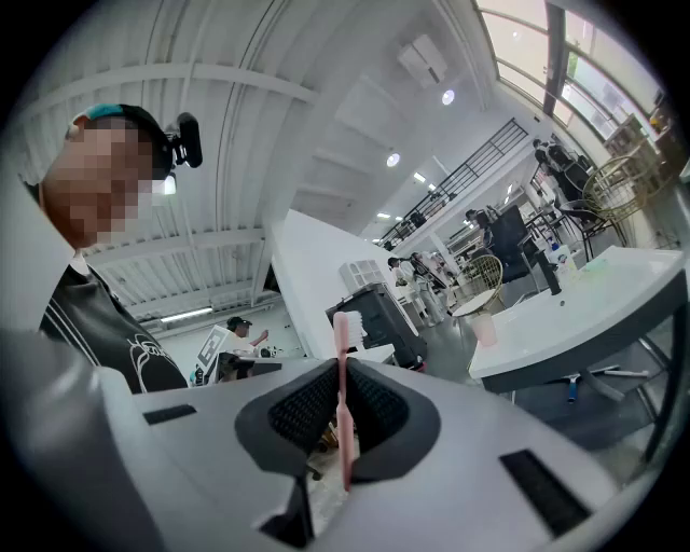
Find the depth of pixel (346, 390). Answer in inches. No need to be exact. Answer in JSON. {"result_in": 4}
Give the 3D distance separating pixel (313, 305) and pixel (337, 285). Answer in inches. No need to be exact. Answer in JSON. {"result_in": 57}
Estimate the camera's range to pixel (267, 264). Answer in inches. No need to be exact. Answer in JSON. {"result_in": 108}
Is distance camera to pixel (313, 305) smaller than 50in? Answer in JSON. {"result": false}
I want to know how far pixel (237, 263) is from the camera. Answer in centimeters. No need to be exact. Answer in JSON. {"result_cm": 271}
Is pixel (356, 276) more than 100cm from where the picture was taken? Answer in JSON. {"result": true}
